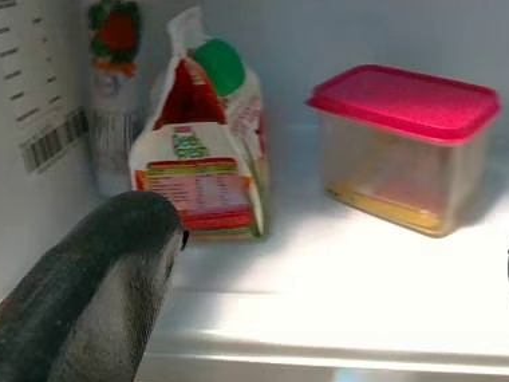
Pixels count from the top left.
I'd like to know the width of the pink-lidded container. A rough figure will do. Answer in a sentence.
The width of the pink-lidded container is 91 mm.
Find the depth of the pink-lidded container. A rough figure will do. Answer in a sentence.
The z-distance from the camera to the pink-lidded container is 276 mm.
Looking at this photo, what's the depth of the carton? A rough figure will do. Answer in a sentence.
Looking through the camera, the carton is about 278 mm away.
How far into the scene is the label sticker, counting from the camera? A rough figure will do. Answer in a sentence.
The camera sees the label sticker at a depth of 260 mm.
